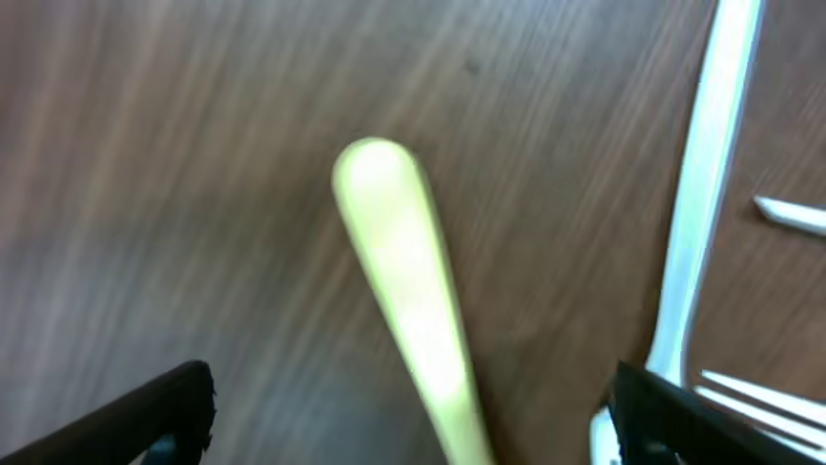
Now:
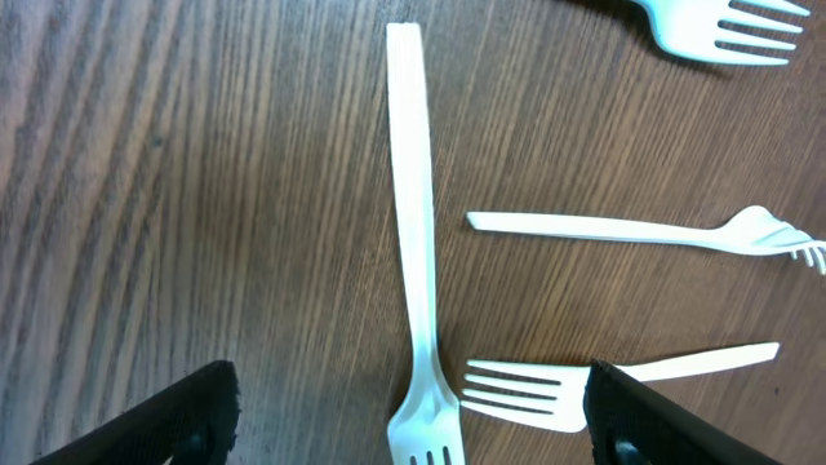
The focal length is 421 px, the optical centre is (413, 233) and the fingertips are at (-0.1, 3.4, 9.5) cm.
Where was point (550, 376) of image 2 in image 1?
[820, 419]
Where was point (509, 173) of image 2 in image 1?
[821, 160]
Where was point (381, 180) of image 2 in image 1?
[670, 139]
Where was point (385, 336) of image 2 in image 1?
[621, 312]
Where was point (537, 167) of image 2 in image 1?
out of view
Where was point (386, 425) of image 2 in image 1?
[590, 421]
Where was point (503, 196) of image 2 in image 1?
[807, 186]
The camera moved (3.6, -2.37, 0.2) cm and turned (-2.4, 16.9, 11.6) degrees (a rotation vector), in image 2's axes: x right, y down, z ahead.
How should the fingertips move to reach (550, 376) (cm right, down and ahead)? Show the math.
Match in image 1: (820, 419)
Lens distortion: small
Without the rotation = (820, 419) rotated by (2.4, -16.9, -11.6) degrees = (646, 308)
Parallax in x = 646 − 550 = 96 px
Pixels from centre = 646 − 413 = 233 px
Depth = (focal length × move right − pixels from centre × move ahead) ÷ parallax = (421 × 3.6 − 233 × 0.2) ÷ 96 = (1515.6 − 46.6) ÷ 96 = 1469 ÷ 96 = 15.3 cm
Right of the camera = (x − centre x) × depth ÷ focal length = (550 − 413) × 15.3 ÷ 421 = 5.0 cm
Down from the camera = (y − centre y) × depth ÷ focal length = (376 − 233) × 15.3 ÷ 421 = 5.2 cm
From the fingertips = (right, down, depth) − fingertips = (5.0, 5.2, 15.3) − (-0.1, 3.4, 9.5) = (5.1, 1.8, 5.8) cm
Would closing now pinch that exact spot? no
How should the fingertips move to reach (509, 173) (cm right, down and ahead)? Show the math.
Match in image 1: (821, 160)
Lens distortion: small
Without the rotation = (821, 160) rotated by (2.4, -16.9, -11.6) degrees = (614, 102)
Parallax in x = 614 − 509 = 105 px
Pixels from centre = 614 − 413 = 201 px
Depth = (focal length × move right − pixels from centre × move ahead) ÷ parallax = (421 × 3.6 − 201 × 0.2) ÷ 105 = (1515.6 − 40.2) ÷ 105 = 1475.4 ÷ 105 = 14.1 cm
Right of the camera = (x − centre x) × depth ÷ focal length = (509 − 413) × 14.1 ÷ 421 = 3.2 cm
Down from the camera = (y − centre y) × depth ÷ focal length = (173 − 233) × 14.1 ÷ 421 = -2.0 cm
From the fingertips = (right, down, depth) − fingertips = (3.2, -2.0, 14.1) − (-0.1, 3.4, 9.5) = (3.3, -5.4, 4.6) cm
Would closing now pinch that exact spot? no
